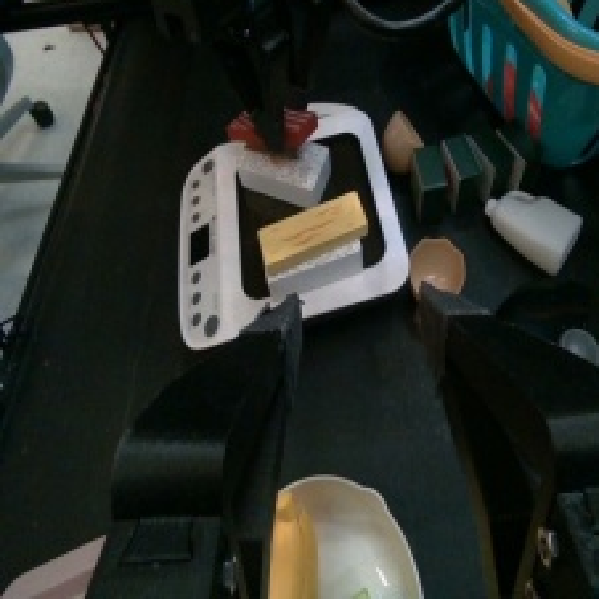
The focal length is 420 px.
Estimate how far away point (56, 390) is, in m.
0.325
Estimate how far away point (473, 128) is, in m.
0.410
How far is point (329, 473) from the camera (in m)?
0.278
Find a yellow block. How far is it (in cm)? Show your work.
Location: (311, 231)
Opposite edges: (262, 253), (363, 212)
Apparent size = sqrt((363 - 262)**2 + (253 - 212)**2) = 109 px
Physical size ~ 7.5 cm
Depth = focal length * physical size / apparent size = 420 * 7.5 / 109 = 28.9 cm
